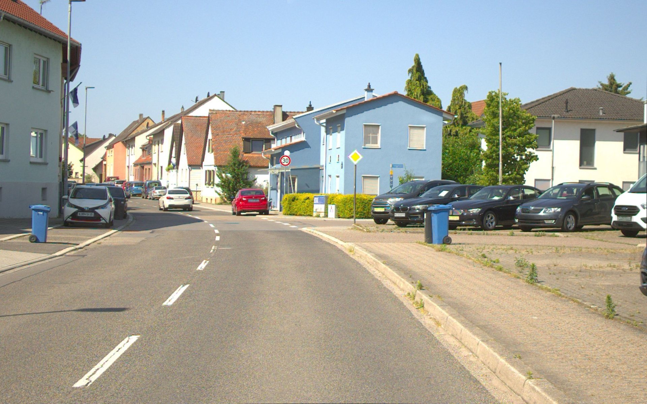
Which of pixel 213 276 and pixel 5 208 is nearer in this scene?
pixel 213 276

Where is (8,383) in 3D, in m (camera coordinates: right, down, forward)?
(-2.42, 1.42, 8.90)

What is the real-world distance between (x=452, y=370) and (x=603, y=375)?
1332 mm

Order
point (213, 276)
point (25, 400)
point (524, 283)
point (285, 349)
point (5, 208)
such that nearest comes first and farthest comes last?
1. point (25, 400)
2. point (285, 349)
3. point (524, 283)
4. point (213, 276)
5. point (5, 208)

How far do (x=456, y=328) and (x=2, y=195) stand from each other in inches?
1207

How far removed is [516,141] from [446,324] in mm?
36620

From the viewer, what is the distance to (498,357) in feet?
31.8

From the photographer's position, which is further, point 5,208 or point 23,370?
point 5,208

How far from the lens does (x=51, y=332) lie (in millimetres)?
11923

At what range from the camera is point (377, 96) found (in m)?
70.9

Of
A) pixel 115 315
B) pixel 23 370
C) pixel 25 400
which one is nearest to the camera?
pixel 25 400

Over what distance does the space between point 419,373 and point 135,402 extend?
8.17 ft

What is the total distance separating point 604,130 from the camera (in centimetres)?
6456

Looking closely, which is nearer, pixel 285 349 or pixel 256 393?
pixel 256 393

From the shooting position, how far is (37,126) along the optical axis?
4381 centimetres

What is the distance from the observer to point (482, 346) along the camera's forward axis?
10.6 m

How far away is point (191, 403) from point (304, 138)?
210ft

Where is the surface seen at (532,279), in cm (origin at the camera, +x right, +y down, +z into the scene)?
(306, 118, 1675)

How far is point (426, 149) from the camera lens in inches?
2472

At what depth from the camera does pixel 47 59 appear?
45.6 m

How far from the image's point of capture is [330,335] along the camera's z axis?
11.7 m

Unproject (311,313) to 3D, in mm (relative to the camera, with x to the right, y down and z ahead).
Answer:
(-114, 1345, 13542)

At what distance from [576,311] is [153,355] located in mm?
5061
